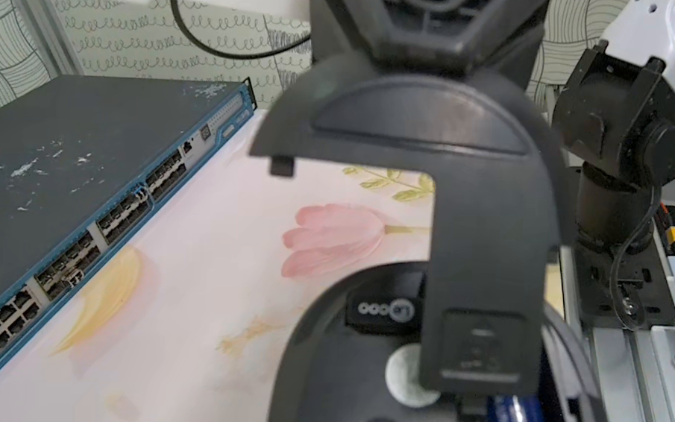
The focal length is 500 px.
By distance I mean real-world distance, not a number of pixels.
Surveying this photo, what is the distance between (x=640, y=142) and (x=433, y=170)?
11.70 inches

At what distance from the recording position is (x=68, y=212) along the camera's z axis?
51.5 cm

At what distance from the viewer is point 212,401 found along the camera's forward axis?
0.37m

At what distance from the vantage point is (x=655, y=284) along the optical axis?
0.35 m

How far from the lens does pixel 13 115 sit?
714 mm

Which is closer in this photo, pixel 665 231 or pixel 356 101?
pixel 356 101

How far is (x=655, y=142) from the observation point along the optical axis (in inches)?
11.72

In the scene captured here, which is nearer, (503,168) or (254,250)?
(503,168)

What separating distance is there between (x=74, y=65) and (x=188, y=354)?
644mm

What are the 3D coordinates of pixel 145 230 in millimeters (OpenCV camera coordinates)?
(-184, 18, 554)

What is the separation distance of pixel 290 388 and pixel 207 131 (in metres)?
0.59

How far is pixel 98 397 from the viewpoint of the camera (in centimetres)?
39.5

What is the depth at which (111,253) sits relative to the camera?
0.53 m

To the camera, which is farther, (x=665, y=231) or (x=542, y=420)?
(x=665, y=231)

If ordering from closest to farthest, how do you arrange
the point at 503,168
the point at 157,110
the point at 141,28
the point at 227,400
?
the point at 503,168 → the point at 227,400 → the point at 157,110 → the point at 141,28

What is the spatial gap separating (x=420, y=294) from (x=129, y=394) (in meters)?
0.36

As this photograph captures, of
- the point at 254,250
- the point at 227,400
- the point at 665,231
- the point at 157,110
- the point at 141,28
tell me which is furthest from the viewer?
the point at 141,28

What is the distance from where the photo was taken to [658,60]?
0.974ft

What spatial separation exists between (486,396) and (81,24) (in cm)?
91.3

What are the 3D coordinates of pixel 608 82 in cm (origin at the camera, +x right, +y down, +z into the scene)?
(18.9, -8.5, 32.3)

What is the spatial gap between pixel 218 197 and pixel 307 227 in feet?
0.40

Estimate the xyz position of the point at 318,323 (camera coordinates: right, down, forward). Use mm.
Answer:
(-2, 18, 87)

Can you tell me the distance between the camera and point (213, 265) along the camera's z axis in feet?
1.60
